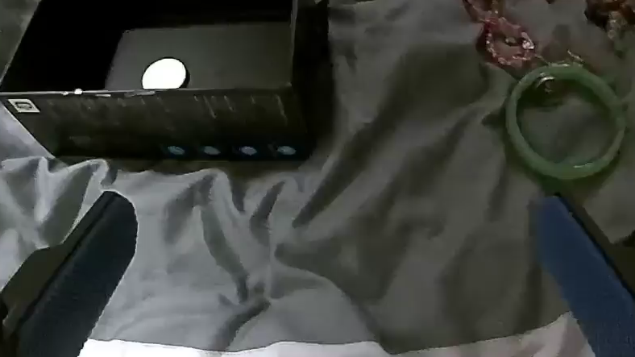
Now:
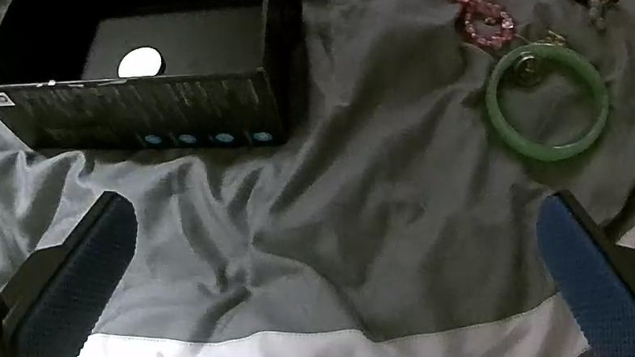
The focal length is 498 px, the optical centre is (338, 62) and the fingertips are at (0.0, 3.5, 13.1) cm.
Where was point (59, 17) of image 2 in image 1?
[84, 25]
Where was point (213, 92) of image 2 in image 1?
[240, 106]
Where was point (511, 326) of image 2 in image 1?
[526, 341]
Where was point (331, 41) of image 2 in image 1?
[356, 58]
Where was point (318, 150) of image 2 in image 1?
[342, 165]
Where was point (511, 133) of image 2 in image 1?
[530, 152]
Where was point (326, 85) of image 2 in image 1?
[350, 102]
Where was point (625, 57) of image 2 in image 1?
out of view
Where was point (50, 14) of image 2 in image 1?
[75, 21]
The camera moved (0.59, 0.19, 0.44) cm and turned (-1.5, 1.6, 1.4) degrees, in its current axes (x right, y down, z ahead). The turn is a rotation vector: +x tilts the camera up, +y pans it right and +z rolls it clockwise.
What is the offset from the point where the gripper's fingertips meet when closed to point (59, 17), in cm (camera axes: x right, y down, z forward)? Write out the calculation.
Same point in image 1: (84, 25)
Lens distortion: too large to triangulate
Depth ≈ 30.4 cm
Right of the camera ≈ -19.3 cm
Down from the camera ≈ -3.1 cm
From the fingertips = (right, down, depth) - fingertips = (-19.3, -3.1, 30.4) - (0.0, 3.5, 13.1) = (-19.3, -6.6, 17.3) cm
Between the fingers? no
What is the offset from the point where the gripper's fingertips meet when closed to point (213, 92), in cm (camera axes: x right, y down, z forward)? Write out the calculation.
Same point in image 1: (240, 106)
Lens distortion: too large to triangulate
Depth ≈ 22.4 cm
Right of the camera = (x - centre x) * depth / focal length = (213 - 338) * 22.4 / 498 = -5.6 cm
Down from the camera = (y - centre y) * depth / focal length = (92 - 62) * 22.4 / 498 = 1.3 cm
From the fingertips = (right, down, depth) - fingertips = (-5.6, 1.3, 22.4) - (0.0, 3.5, 13.1) = (-5.6, -2.2, 9.3) cm
Between the fingers? no
